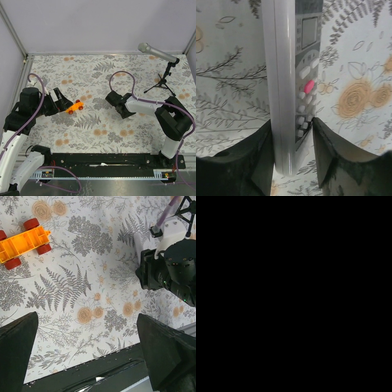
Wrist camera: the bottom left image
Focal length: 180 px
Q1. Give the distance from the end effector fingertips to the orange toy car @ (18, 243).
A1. 227 millimeters

